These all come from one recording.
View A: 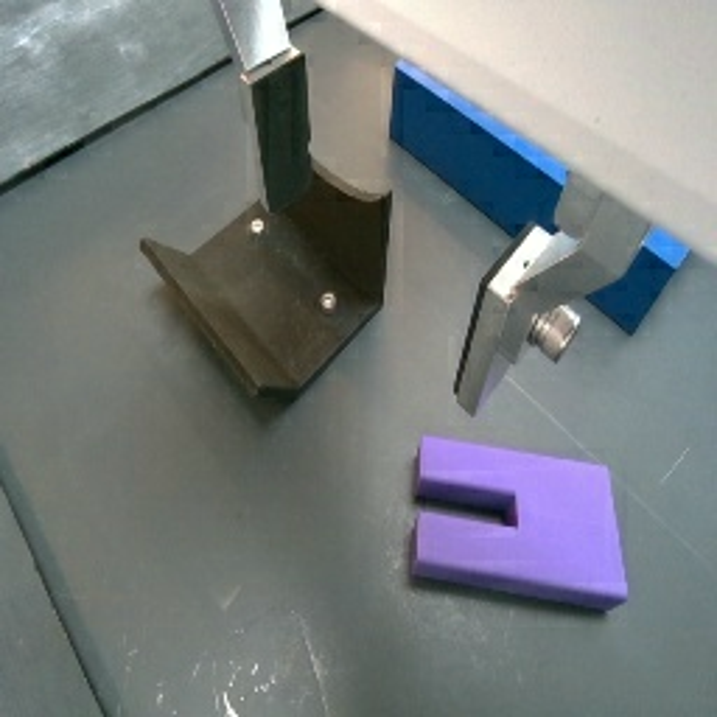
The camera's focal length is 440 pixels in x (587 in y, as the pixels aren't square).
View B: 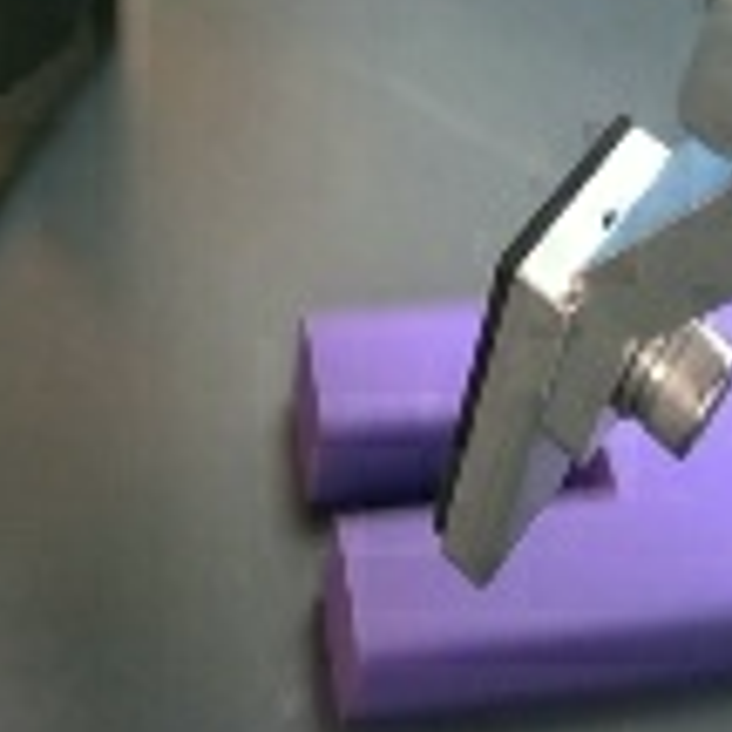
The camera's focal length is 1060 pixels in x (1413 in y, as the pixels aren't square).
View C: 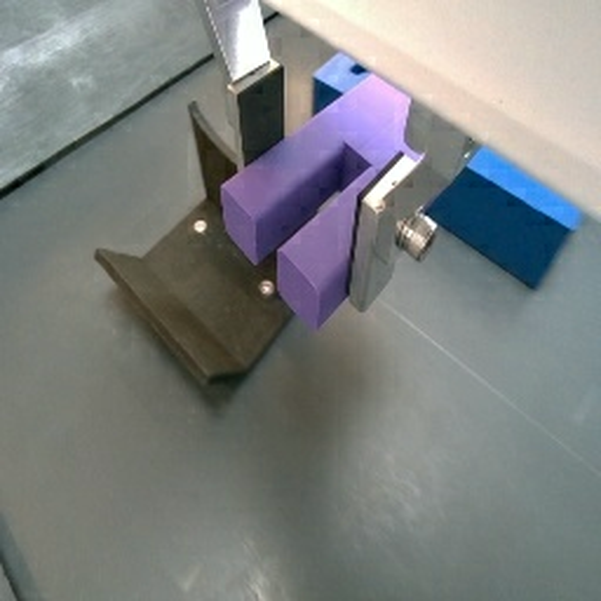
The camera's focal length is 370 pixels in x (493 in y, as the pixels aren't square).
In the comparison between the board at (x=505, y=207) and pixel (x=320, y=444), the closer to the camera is pixel (x=320, y=444).
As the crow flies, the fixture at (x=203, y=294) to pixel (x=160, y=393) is 6 centimeters.
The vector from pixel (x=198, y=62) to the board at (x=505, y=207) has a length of 36 centimeters.
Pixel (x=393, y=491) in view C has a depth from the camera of 22 centimeters.
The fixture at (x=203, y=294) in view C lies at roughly 28 centimeters from the camera.
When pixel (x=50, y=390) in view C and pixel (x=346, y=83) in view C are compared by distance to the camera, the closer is pixel (x=50, y=390) in view C.
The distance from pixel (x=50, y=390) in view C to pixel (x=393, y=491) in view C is 23 centimeters.
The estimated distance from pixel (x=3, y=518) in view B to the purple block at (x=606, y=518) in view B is 11 centimeters.
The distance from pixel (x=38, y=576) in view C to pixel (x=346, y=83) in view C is 34 centimeters.
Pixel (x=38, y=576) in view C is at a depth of 20 centimeters.
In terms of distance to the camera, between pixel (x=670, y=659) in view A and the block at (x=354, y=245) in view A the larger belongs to the block at (x=354, y=245) in view A.
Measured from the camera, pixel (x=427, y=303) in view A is 31 centimeters away.
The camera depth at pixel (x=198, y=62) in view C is 44 centimeters.
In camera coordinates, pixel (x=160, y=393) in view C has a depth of 25 centimeters.
